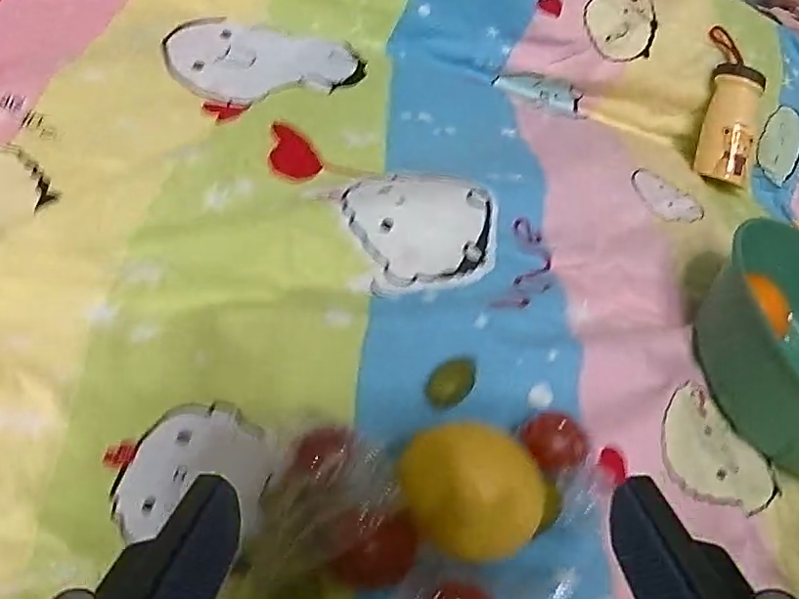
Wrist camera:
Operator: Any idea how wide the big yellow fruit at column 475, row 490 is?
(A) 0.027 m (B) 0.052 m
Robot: B
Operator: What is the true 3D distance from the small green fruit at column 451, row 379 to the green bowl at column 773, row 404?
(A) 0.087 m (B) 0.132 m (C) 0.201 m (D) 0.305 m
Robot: C
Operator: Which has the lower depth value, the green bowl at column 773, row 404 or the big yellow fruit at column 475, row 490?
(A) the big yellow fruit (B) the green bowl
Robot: A
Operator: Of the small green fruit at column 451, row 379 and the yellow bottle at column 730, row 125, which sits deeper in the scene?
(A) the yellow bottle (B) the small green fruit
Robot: A
